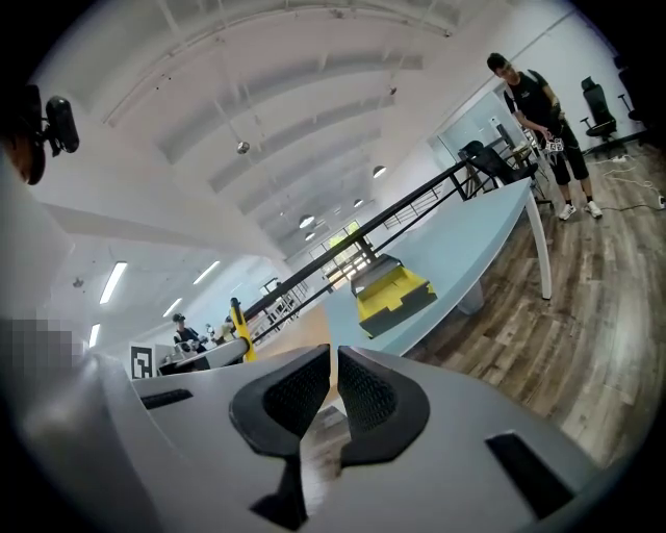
Q: Which is nearer to the camera, would you say: the spot at (477, 254) or the blue tabletop @ (468, 245)?
A: spot at (477, 254)
Q: Could you estimate how far the yellow knife @ (239, 324) is from the camera in metres?
A: 0.21
Q: How far would I have to move to get from the blue tabletop @ (468, 245) to the spot at (264, 213) in a straight line in metres?
A: 5.15
Q: What's the 3D distance the yellow knife @ (239, 324) to the box @ (393, 287) in metres?
A: 0.47
Q: Is the spot at (349, 154) nearer the camera than the box @ (393, 287) is? Answer yes or no.
A: no
